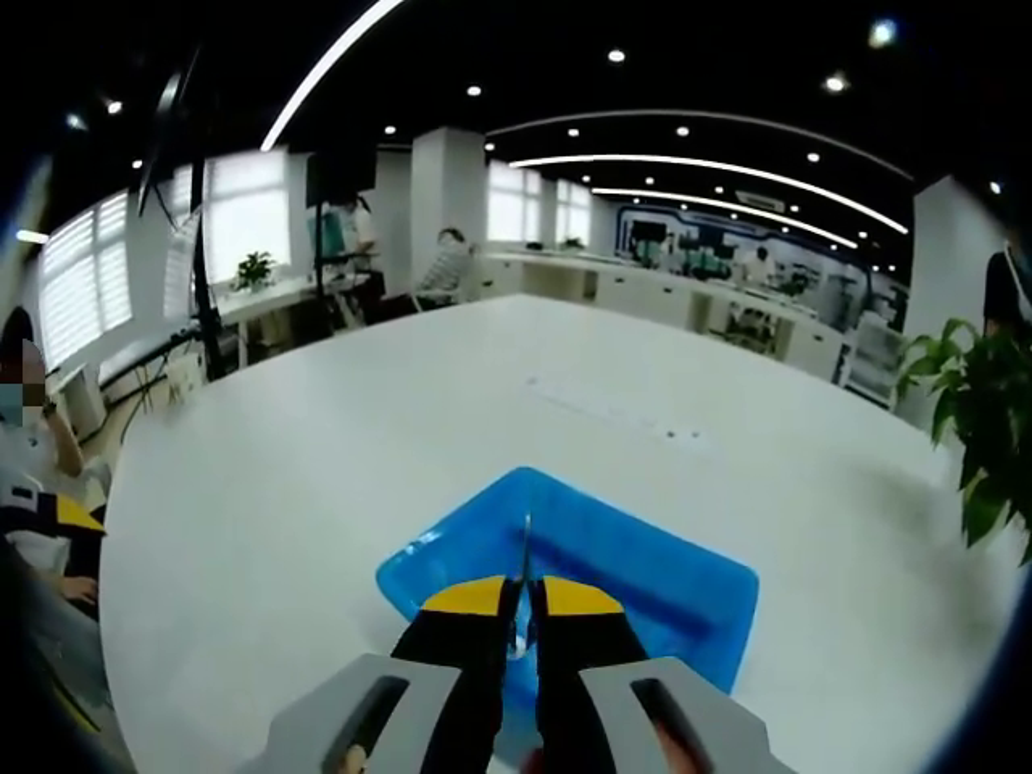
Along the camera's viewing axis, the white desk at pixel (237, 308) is 1.387 m out.
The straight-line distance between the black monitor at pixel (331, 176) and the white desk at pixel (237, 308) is 0.905 m.
